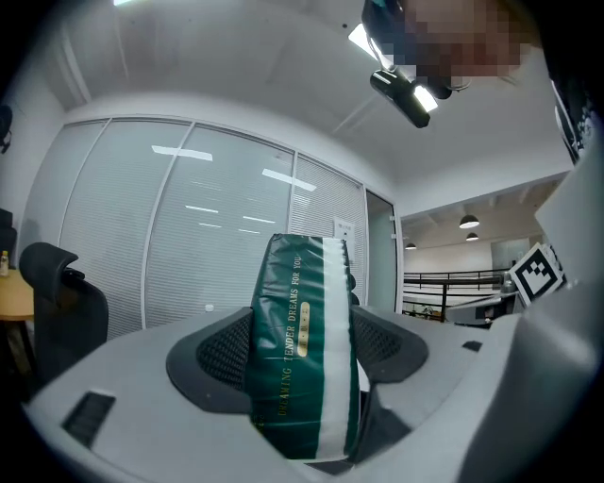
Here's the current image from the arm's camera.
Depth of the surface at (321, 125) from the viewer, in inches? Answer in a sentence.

From the lens, the surface at (321, 125) is about 67.9 inches away.

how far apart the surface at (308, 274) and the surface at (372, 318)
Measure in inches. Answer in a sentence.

The vector from the surface at (308, 274) to the surface at (372, 318) has a length of 1.9 inches.

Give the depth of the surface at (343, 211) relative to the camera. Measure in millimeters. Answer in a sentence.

In this image, the depth of the surface at (343, 211) is roughly 1625 millimeters.

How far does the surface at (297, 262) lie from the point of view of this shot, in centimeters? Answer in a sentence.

In camera coordinates, the surface at (297, 262) has a depth of 10.0 centimeters.

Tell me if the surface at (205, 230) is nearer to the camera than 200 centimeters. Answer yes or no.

Yes.

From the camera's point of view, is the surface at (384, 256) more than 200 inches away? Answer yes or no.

No.

